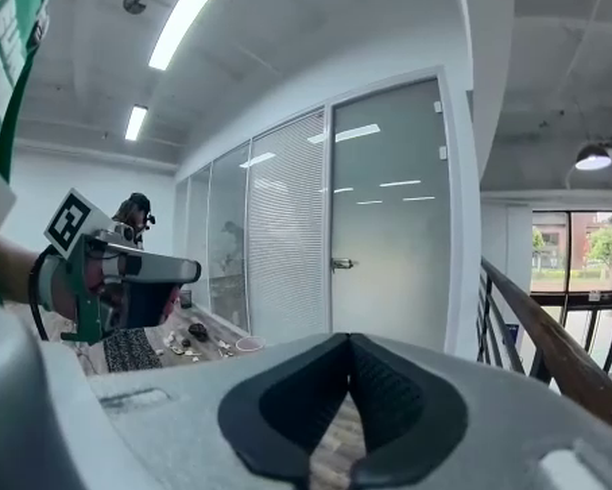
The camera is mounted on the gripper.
What distance is there between the point at column 283, row 92 and the door at column 390, row 223? Give it in cm. Use a full sentence. The direct distance between the point at column 283, row 92 and the door at column 390, row 223 works out to 176 cm.
I'm wondering how far the point at column 239, row 203 is from the point at column 259, row 290. Give it in cm. Use a full sentence. The distance from the point at column 259, row 290 to the point at column 239, row 203 is 100 cm.
The point at column 217, row 141 further away than the door at column 390, row 223? Reply YES or NO. YES
Checking: how far is the point at column 205, row 145 from my camera right now? Give it in cm. Use a full sentence. The estimated depth of the point at column 205, row 145 from the camera is 312 cm.
Is the point at column 259, row 290 further away from the camera than the point at column 402, row 165? Reply YES or NO. YES
For this image, determine the depth of the point at column 283, row 92. Give it in cm. Use a full sentence. The depth of the point at column 283, row 92 is 182 cm.
Please determine whether the point at column 171, row 226 is closer to the camera than the point at column 239, row 203. Reply YES or NO. NO
